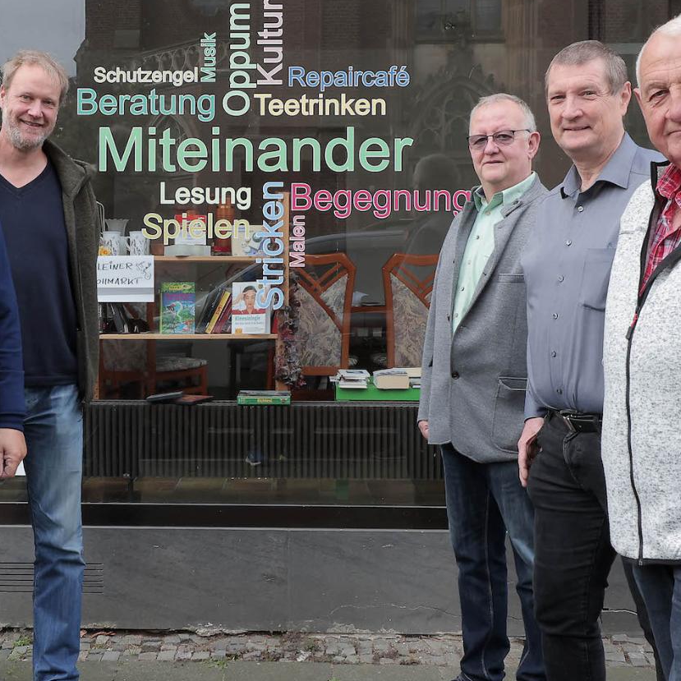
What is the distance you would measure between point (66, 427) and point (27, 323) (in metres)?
0.40

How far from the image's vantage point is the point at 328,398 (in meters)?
6.24

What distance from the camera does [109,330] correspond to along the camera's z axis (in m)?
6.13

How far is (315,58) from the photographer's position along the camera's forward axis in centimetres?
618

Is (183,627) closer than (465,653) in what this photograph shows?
No

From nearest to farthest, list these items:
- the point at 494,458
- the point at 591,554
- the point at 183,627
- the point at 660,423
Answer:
the point at 660,423
the point at 591,554
the point at 494,458
the point at 183,627

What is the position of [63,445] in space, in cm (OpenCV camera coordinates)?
(-101, 38, 445)

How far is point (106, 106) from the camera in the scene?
6.10 meters

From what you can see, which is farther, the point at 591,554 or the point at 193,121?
the point at 193,121

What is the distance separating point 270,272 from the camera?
6.22 metres

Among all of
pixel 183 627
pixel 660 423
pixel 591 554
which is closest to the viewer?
pixel 660 423

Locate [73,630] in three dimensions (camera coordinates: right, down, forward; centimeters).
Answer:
(-98, 107, 449)

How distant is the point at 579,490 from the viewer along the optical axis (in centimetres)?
351

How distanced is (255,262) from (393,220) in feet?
2.35

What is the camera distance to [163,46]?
6.13m

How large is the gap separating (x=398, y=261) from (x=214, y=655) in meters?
2.14

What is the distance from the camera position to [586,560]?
3.54 meters

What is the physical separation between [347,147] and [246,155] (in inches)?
19.8

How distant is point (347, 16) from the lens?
20.2 feet

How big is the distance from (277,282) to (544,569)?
2.94 meters

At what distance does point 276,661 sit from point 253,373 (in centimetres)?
155

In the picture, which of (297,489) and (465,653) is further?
(297,489)

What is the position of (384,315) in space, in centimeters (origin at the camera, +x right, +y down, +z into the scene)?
(22, -12, 626)
